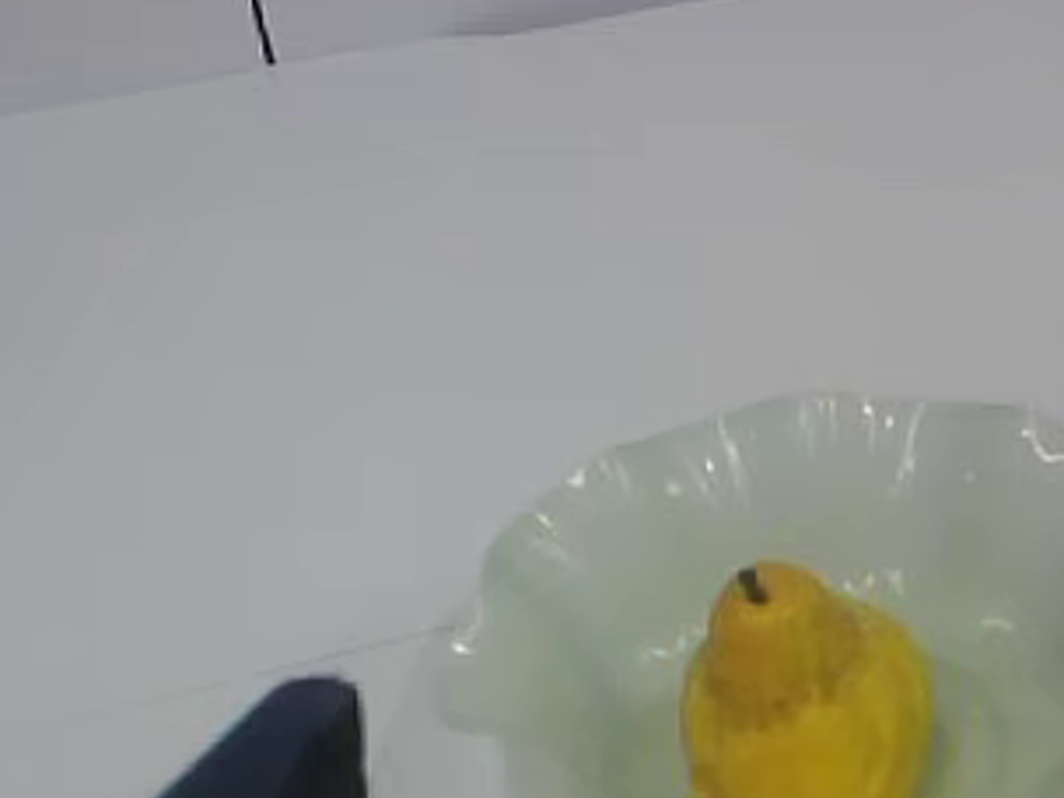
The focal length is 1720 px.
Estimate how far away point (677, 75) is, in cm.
98.6
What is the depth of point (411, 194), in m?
0.886
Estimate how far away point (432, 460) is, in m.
0.667
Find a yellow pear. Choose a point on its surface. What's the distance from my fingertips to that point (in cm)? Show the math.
Where the fingertips would meet: at (734, 797), depth: about 12.0 cm
Yellow pear: at (806, 684), depth: about 43.3 cm
Forward = object depth - fingertip depth = 43.3 - 12.0 = 31.3 cm
Right of the fingertips: about 2.4 cm
Down from the fingertips: about 5.4 cm
Total distance = sqrt(forward^2 + right^2 + down^2) = sqrt(31.3^2 + 2.4^2 + 5.4^2) = 31.9 cm
